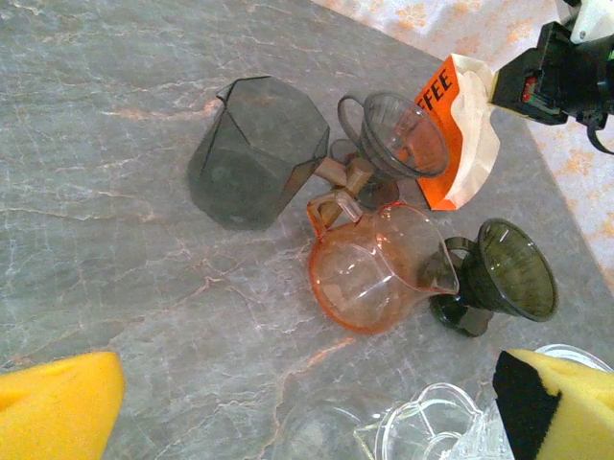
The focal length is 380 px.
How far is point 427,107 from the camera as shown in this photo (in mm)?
449

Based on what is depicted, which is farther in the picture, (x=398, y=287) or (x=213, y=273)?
(x=398, y=287)

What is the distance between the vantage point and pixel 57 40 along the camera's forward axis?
0.325 m

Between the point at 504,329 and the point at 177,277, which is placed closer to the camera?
the point at 177,277

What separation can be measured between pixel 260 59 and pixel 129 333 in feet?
1.123

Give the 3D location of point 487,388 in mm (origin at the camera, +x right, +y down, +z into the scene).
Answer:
(189, 160, 380)

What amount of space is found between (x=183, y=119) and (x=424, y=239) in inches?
9.64

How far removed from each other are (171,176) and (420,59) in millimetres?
538

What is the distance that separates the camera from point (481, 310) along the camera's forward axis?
1.315 feet

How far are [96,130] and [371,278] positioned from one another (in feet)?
0.907

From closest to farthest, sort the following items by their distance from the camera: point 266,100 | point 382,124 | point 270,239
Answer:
point 266,100
point 270,239
point 382,124

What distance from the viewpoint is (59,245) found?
25.2cm

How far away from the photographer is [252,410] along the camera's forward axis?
0.864 ft

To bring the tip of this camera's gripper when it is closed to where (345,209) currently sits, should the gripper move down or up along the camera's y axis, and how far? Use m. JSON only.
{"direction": "up", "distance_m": 0.052}

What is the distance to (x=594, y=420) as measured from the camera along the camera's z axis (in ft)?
0.204

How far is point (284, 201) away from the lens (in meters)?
0.302

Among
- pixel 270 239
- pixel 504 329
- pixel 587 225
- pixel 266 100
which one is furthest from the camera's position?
pixel 587 225

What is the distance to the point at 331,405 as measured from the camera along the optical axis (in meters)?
0.293

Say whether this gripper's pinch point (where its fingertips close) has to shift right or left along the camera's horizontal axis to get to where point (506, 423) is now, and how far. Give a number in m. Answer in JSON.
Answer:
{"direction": "right", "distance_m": 0.047}

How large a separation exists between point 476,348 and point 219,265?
28.7cm

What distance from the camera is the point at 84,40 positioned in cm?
33.9

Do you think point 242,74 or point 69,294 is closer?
point 69,294

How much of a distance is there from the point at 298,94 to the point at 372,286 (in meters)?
0.190

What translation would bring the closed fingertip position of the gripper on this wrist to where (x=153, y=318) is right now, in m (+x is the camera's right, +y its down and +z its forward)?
(-0.104, 0.026, 0.167)

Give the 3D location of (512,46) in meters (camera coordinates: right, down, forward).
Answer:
(0.404, -0.355, 0.718)

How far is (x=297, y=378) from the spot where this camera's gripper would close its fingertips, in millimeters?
212

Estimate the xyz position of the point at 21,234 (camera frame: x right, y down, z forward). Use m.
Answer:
(-0.184, 0.002, 0.245)
